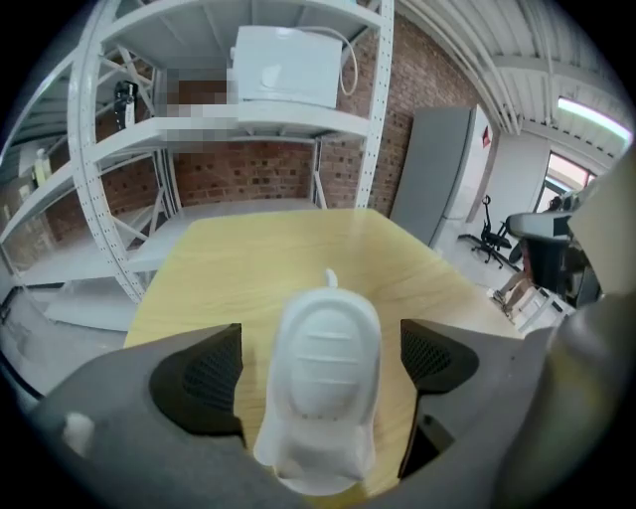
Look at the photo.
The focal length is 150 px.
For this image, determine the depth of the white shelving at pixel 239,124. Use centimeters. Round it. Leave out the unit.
31
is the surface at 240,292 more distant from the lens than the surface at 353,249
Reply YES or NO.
NO.
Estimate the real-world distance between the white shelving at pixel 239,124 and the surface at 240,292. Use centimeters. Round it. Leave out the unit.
43
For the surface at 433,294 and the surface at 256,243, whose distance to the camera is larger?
surface at 256,243
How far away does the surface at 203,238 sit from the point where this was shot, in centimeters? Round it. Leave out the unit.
30
